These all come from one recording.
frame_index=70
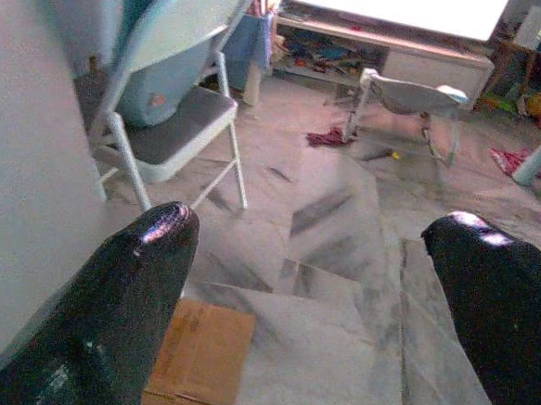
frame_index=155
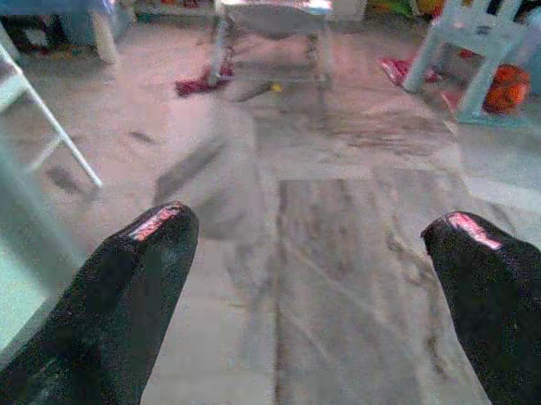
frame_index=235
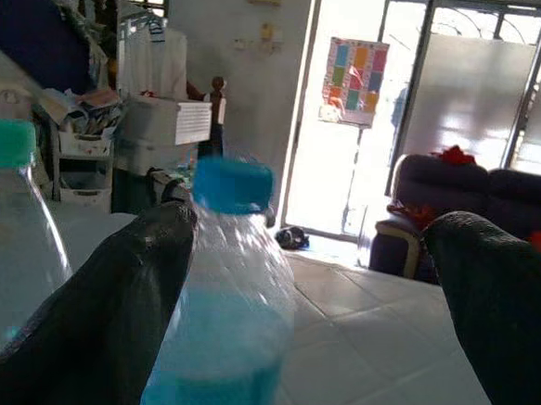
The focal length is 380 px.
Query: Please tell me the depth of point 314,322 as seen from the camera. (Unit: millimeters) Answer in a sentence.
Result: Its depth is about 446mm.
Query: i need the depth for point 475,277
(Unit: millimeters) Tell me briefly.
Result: 77mm, roughly.
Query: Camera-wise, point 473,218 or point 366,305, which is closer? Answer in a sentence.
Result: I'd say point 473,218.
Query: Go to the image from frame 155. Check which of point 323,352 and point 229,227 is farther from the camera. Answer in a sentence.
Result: That's point 229,227.
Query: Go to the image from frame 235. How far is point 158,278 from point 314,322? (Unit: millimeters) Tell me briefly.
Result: Around 401mm.
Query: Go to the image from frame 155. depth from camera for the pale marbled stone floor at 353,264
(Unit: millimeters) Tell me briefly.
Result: About 971mm.
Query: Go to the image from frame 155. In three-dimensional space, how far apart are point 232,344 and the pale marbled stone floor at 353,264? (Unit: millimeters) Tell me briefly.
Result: About 365mm, straight-line.
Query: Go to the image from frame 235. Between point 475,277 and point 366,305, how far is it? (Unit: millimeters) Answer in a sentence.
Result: They're about 453mm apart.
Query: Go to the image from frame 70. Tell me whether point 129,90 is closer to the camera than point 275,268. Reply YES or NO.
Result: YES
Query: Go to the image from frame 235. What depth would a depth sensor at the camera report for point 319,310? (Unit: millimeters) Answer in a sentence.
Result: It's roughly 473mm from the lens.
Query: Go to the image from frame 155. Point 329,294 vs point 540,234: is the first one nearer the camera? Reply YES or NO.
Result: YES
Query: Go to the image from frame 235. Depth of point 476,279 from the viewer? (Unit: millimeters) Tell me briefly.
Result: Maybe 77mm.
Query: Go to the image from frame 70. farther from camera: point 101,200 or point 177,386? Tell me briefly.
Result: Farther: point 177,386
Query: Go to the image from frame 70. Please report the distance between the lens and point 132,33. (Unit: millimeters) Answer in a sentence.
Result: The depth is 543mm.
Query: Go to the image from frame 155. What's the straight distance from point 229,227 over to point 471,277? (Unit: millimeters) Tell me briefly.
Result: approx 964mm
